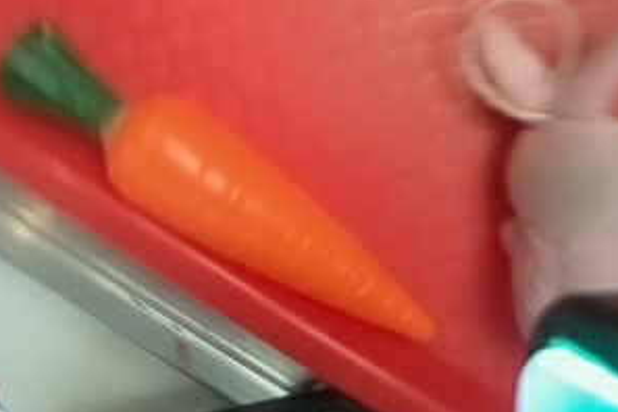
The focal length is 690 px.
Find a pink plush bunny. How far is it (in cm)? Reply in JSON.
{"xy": [587, 179], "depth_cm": 15.0}
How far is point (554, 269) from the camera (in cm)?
15.4
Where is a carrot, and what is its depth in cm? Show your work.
Pixel: (184, 169)
Endpoints: (13, 47), (423, 340)
Size in pixels = √((423 − 13)² + (340 − 47)²) = 504 px
True size ≈ 12.8 cm
Distance from the camera = focal length × true size ÷ size in pixels = 690 × 12.8 ÷ 504 = 17.5 cm
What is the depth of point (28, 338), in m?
0.192
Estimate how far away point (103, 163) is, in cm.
17.8
